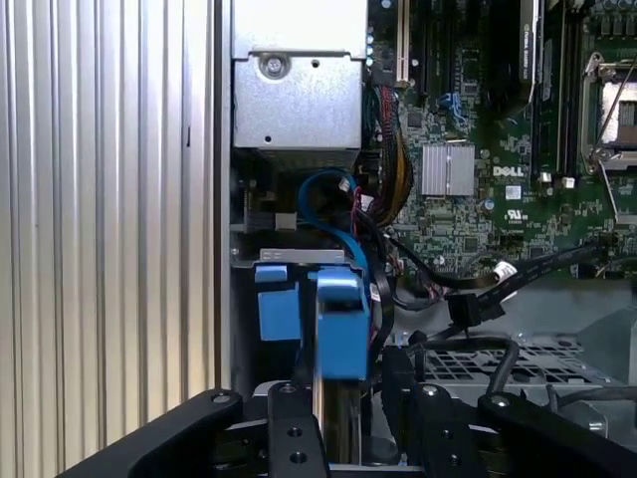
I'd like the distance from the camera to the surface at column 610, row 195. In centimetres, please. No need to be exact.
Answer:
About 32cm.
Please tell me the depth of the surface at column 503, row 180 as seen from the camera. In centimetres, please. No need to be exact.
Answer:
About 34cm.
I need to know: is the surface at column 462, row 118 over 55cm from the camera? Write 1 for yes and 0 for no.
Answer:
0
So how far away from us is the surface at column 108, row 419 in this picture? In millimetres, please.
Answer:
About 367mm.
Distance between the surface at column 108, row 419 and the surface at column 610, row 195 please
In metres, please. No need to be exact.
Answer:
About 0.49m.
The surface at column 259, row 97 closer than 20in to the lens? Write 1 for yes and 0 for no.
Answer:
1
